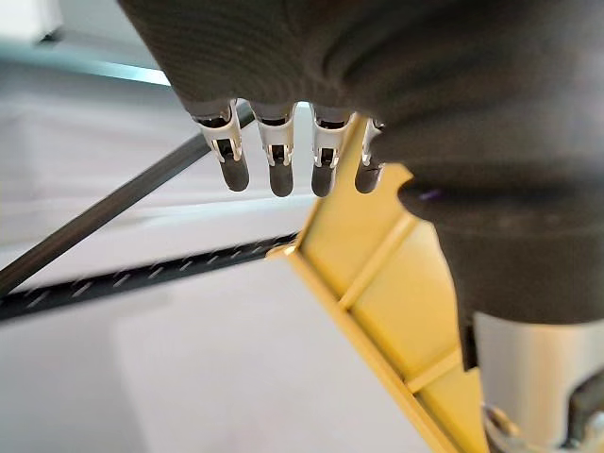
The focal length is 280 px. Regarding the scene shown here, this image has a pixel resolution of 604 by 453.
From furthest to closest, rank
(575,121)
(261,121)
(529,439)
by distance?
(261,121) → (529,439) → (575,121)

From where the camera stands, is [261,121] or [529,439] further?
[261,121]

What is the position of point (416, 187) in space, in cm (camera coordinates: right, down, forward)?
(2.7, -1.2, 7.0)

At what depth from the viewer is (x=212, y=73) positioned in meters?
0.072

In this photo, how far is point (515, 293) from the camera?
0.060 meters

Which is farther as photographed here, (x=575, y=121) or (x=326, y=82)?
(x=326, y=82)

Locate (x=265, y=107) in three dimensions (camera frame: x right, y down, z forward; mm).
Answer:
(-17, -50, 109)

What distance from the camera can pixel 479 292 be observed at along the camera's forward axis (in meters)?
0.069

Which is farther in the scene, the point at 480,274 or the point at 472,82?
the point at 480,274

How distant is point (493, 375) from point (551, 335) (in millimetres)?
19

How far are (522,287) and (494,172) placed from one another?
0.025m

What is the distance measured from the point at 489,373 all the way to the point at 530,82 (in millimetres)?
63

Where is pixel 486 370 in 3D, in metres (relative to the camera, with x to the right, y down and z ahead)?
(0.043, 0.033, 0.069)

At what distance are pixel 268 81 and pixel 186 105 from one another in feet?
0.117

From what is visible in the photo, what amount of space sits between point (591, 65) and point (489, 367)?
63 millimetres

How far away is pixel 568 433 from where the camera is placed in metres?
0.060

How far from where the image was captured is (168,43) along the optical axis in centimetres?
6.5

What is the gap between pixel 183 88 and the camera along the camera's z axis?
81 mm

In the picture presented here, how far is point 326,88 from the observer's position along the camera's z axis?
71mm

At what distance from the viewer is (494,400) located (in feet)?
0.221

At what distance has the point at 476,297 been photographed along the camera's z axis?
2.82 inches

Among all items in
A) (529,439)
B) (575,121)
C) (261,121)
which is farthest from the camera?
(261,121)
